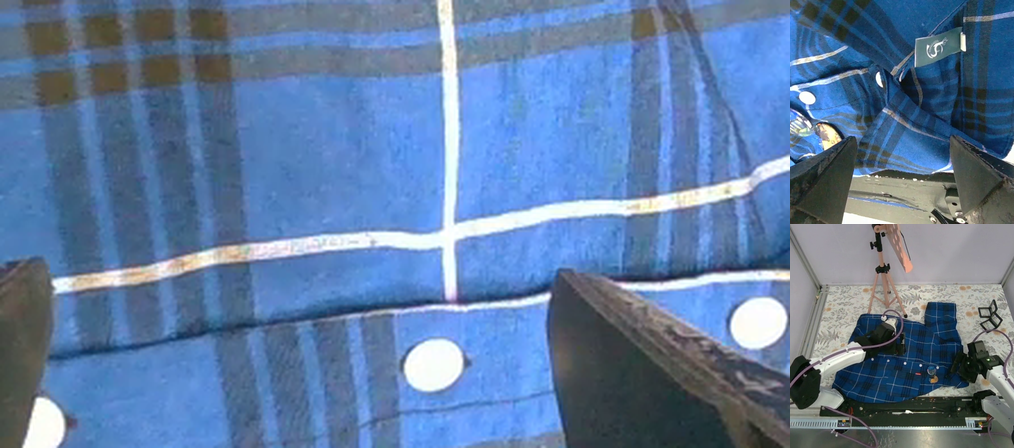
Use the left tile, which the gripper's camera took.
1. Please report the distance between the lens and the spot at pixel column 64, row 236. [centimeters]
18.3 cm
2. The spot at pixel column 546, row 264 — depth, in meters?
0.216 m
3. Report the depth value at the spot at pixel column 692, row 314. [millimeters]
229 mm
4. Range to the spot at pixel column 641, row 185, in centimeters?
22.0 cm
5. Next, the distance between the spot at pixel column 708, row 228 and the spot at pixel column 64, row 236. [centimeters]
14.3 cm
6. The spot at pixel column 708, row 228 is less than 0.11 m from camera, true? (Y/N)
N
